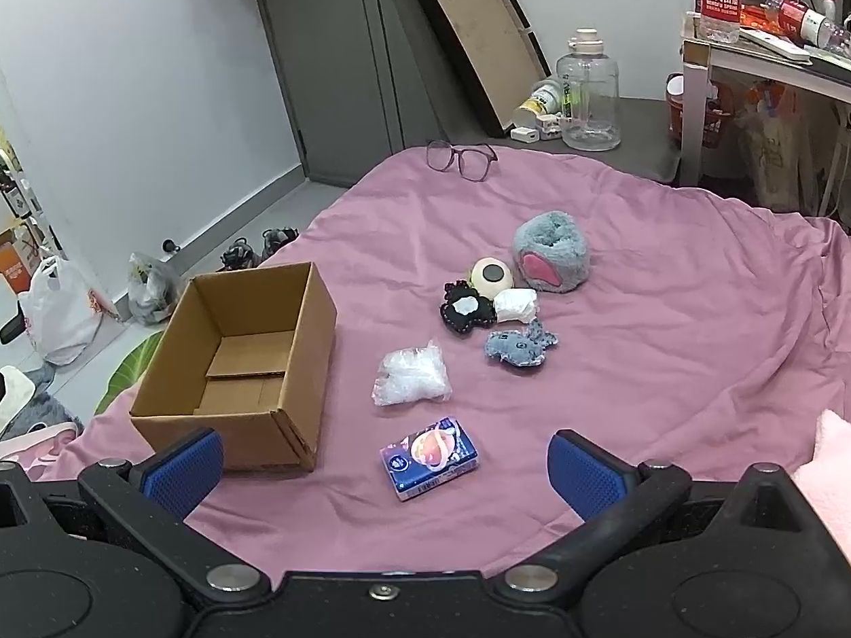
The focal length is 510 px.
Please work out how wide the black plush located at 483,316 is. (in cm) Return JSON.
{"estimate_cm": 5.4}
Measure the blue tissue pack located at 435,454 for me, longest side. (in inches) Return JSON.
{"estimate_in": 2.9}
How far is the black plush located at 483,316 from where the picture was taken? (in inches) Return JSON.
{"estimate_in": 21.0}
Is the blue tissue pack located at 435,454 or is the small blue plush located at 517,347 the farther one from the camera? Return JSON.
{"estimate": "small blue plush"}
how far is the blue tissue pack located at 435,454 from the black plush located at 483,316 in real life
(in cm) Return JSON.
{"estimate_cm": 18.2}
